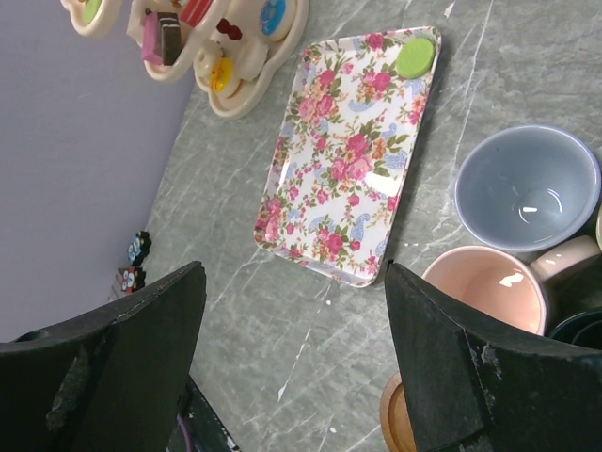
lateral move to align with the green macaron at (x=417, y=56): Right 12.4 centimetres
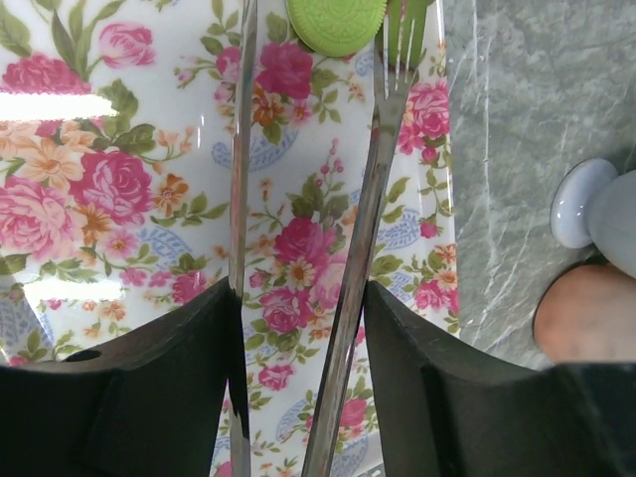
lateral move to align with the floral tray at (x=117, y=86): Left 7.1 centimetres
